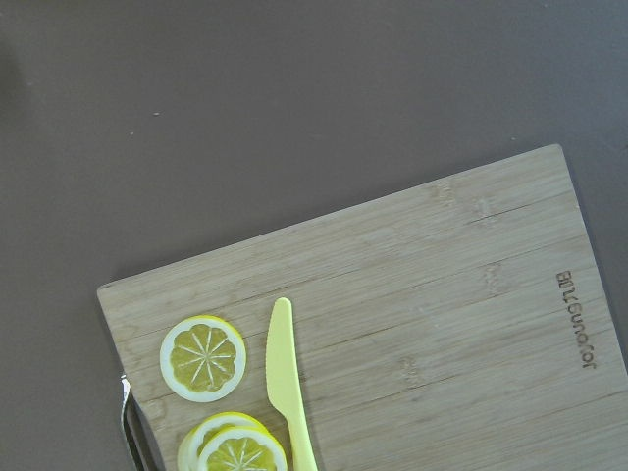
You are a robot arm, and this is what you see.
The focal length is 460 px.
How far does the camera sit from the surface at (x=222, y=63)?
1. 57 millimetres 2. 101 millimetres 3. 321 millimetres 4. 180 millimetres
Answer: 3. 321 millimetres
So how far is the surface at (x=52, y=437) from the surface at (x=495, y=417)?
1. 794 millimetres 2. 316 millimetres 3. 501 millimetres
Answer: 2. 316 millimetres
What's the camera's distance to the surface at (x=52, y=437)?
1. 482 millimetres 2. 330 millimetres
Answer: 2. 330 millimetres
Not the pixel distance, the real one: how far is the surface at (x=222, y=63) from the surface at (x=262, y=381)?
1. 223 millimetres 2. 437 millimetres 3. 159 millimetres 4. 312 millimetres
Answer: 1. 223 millimetres
